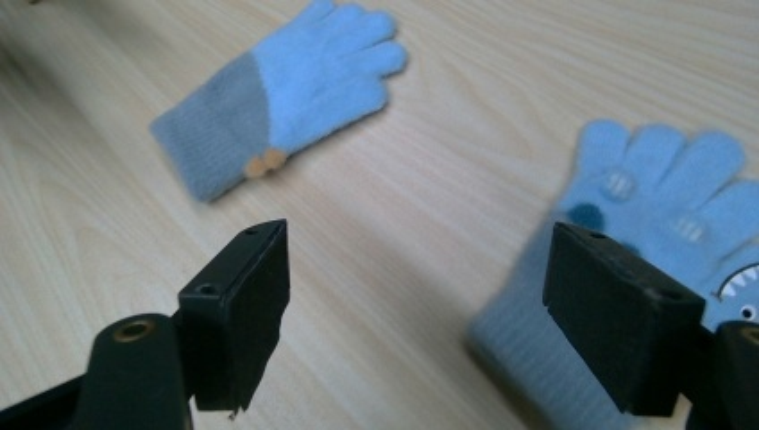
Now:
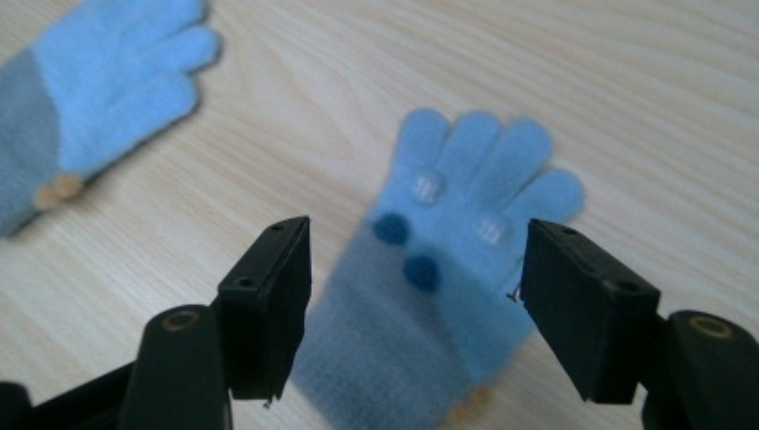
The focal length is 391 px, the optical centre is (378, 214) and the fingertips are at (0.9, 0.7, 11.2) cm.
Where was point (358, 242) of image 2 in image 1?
[541, 232]
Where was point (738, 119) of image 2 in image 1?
out of view
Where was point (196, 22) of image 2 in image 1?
[387, 38]
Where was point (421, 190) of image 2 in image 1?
[615, 186]
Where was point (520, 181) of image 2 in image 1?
[714, 186]
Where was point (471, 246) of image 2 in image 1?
[668, 241]
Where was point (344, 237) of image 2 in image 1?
[526, 227]
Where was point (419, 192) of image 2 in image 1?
[613, 187]
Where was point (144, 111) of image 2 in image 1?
[342, 105]
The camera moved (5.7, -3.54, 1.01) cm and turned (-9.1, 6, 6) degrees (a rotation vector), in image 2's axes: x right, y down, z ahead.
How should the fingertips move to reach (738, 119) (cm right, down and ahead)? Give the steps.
In image 1: out of view, so can't triangulate
Depth ≈ 15.2 cm
Right of the camera = (x - centre x) × depth / focal length = (738 - 378) × 15.2 / 391 = 14.0 cm
Down from the camera = (y - centre y) × depth / focal length = (119 - 214) × 15.2 / 391 = -3.7 cm
Offset = (right, down, depth) - fingertips = (14.0, -3.7, 15.2) - (0.9, 0.7, 11.2) = (13.1, -4.4, 4.0) cm
Is that point where the fingertips would close? no
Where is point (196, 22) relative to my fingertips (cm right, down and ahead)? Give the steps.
In image 1: (387, 38)
Lens distortion: small
With the camera's turn undone = (387, 38) rotated by (9.1, -6, -6) degrees = (321, -42)
Shift in x = 321 - 196 = 125 px
Pixels from centre = 321 - 378 = -57 px
Depth = (focal length × move right - pixels from centre × move ahead) / shift = (391 × 5.7 - (-57) × 1.01) / 125 = (2228.7 - (-57.57)) / 125 = 2286.27 / 125 = 18.3 cm
Right of the camera ≈ -8.7 cm
Down from the camera ≈ -9.1 cm
Offset = (right, down, depth) - fingertips = (-8.7, -9.1, 18.3) - (0.9, 0.7, 11.2) = (-9.6, -9.8, 7.1) cm
Is that point where the fingertips would close? no
